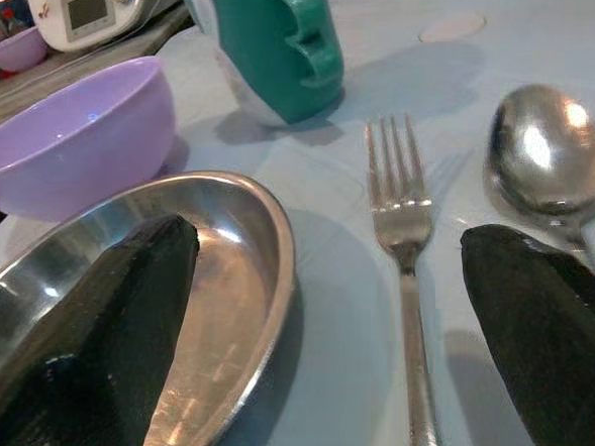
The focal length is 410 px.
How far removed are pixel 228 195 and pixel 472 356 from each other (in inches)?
4.55

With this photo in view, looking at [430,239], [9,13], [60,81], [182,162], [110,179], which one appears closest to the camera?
[430,239]

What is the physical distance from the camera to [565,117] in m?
0.15

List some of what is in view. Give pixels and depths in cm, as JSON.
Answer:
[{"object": "spoon", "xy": [546, 152], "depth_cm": 14.4}, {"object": "fork", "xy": [401, 223], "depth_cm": 16.2}]

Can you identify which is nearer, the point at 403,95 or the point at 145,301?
the point at 145,301

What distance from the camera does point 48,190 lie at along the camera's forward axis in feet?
0.74

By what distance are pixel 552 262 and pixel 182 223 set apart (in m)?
0.08

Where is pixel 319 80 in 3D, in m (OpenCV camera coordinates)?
(0.012, -0.078, 0.223)

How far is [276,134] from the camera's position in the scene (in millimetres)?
272

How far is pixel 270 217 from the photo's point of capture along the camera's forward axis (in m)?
0.15

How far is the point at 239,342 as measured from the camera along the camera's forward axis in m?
0.15

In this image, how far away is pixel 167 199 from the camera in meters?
0.21

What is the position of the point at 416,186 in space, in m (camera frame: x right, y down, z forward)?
(0.050, -0.016, 0.173)

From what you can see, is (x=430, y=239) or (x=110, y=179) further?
(x=110, y=179)

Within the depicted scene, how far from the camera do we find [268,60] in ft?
0.76

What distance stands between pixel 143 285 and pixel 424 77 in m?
0.24

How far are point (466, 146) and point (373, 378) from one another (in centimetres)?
12.1

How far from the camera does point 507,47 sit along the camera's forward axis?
0.823 ft
